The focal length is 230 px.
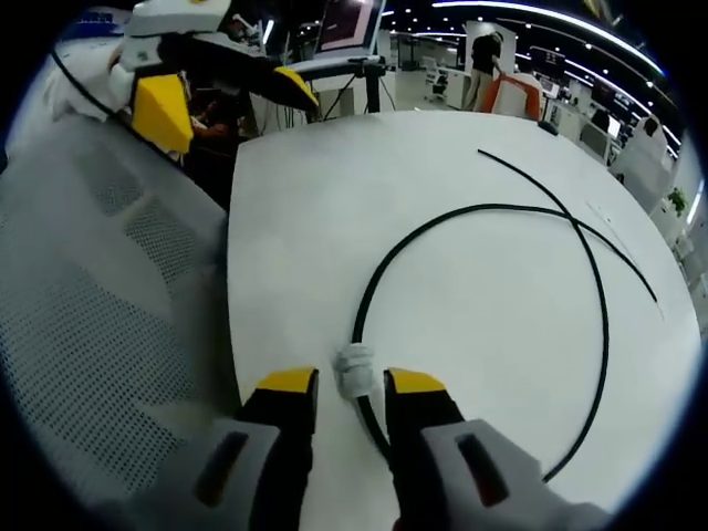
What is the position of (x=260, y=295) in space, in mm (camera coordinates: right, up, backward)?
(-76, -24, -180)

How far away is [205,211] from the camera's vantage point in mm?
231

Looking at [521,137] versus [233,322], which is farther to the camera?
[521,137]

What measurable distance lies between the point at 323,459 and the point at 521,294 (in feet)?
0.646

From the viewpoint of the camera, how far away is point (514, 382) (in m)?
0.121

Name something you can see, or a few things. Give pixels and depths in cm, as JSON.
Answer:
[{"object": "gland", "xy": [354, 366], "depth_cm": 12.5}]

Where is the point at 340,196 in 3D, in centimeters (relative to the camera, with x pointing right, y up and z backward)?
(-1.5, 8.1, -25.8)

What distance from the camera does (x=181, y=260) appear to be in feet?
0.587

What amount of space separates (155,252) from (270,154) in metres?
0.280

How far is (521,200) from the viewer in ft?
0.808

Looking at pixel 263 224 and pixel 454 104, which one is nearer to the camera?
pixel 263 224

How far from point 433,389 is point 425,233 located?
0.158 metres

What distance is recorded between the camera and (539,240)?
0.661ft

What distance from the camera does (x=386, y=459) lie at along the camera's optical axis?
0.103 meters

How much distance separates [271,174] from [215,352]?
25.3cm

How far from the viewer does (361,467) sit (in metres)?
0.100

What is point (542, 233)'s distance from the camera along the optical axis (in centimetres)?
20.7

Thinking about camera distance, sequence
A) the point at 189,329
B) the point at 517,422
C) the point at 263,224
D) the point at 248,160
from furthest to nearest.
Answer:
the point at 248,160
the point at 263,224
the point at 189,329
the point at 517,422
